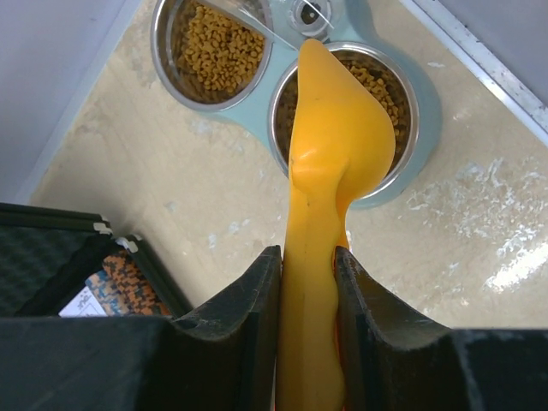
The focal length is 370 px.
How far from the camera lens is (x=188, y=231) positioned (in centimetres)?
47.2

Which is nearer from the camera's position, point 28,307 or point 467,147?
point 467,147

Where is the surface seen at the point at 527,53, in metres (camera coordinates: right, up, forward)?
(0.189, 0.114, 0.260)

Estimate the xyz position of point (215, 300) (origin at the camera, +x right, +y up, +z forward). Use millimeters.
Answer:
(-14, -24, 93)

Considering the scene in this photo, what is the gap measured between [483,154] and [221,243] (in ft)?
0.986

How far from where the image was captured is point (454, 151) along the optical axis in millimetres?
329

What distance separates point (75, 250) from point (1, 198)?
0.185 m

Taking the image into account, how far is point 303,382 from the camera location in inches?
4.04

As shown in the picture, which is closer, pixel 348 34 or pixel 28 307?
pixel 348 34

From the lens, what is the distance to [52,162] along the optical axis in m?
0.553

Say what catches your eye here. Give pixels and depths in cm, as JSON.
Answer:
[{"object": "yellow scoop", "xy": [340, 145], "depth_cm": 14.8}]

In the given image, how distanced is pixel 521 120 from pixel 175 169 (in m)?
0.371

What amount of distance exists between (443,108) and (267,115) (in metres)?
0.161

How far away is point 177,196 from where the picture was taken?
470 millimetres

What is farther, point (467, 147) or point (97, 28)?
point (97, 28)

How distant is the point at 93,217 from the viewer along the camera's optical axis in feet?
1.516

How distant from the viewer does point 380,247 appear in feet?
1.226

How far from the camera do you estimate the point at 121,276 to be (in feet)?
1.553
